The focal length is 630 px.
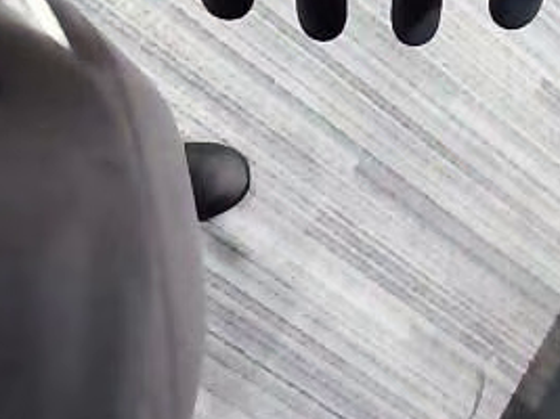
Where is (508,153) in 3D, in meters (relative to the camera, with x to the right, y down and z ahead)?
(0.221, -0.054, 0.588)

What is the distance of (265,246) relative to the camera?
560 millimetres

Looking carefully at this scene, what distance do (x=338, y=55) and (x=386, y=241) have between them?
0.573 feet

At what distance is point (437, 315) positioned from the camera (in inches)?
22.69

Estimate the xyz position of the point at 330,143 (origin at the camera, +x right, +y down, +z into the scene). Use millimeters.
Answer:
(46, -59, 569)

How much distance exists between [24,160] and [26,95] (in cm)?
1.6

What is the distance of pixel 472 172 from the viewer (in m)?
0.584

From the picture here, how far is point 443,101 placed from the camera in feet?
1.910

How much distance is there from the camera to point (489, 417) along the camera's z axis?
580mm

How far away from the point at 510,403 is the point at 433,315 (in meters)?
0.114

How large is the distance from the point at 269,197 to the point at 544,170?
0.269m

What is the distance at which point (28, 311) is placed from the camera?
126 mm

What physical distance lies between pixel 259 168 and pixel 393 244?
13.7cm

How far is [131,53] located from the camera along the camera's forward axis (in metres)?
0.553

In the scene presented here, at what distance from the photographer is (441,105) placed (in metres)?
0.582

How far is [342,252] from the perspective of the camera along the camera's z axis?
56.8 cm

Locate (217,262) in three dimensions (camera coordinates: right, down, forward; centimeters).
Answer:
(-4.9, 4.4, 55.5)

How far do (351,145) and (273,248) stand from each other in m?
0.114
